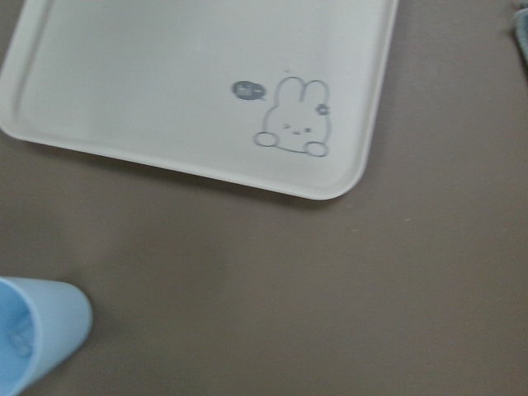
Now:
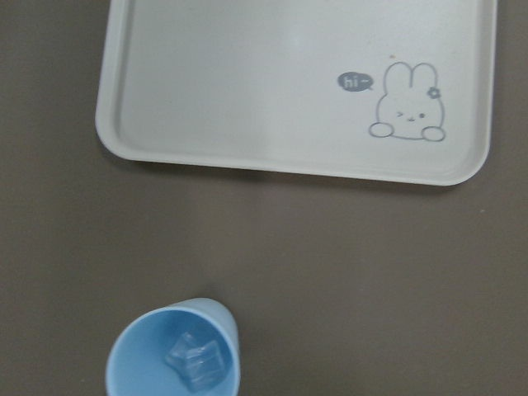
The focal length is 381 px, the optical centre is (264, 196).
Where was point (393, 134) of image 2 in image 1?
[277, 145]
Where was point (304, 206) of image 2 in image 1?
[180, 204]
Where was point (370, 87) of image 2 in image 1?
[261, 98]
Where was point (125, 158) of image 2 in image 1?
[14, 137]
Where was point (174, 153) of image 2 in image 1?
[64, 137]
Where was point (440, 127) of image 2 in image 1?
[324, 143]
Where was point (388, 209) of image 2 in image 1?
[261, 217]
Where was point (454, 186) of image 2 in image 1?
[327, 201]
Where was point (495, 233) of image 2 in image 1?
[364, 253]
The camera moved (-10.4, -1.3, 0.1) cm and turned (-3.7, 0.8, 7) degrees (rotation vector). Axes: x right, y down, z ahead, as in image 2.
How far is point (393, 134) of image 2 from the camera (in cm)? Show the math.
Same point in image 1: (277, 145)
Lens distortion: small
With the camera's turn undone = (277, 145) rotated by (3.7, -0.8, -7) degrees = (264, 119)
Disparity in x = 264 - 393 = -129 px
Pixels from centre = 264 - 264 = 0 px
Depth = (focal length · move right - pixels from centre · move ahead) / disparity = (381 · (-10.4) - 0 · 0.1) / (-129) = (-3962.4 - 0) / (-129) = -3962.4 / (-129) = 30.7 cm
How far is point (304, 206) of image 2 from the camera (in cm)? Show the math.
Same point in image 1: (180, 204)
Lens distortion: small
With the camera's turn undone = (180, 204) rotated by (3.7, -0.8, -7) degrees = (175, 190)
Disparity in x = 175 - 304 = -129 px
Pixels from centre = 175 - 264 = -89 px
Depth = (focal length · move right - pixels from centre · move ahead) / disparity = (381 · (-10.4) - (-89) · 0.1) / (-129) = (-3962.4 - (-8.9)) / (-129) = -3953.5 / (-129) = 30.6 cm
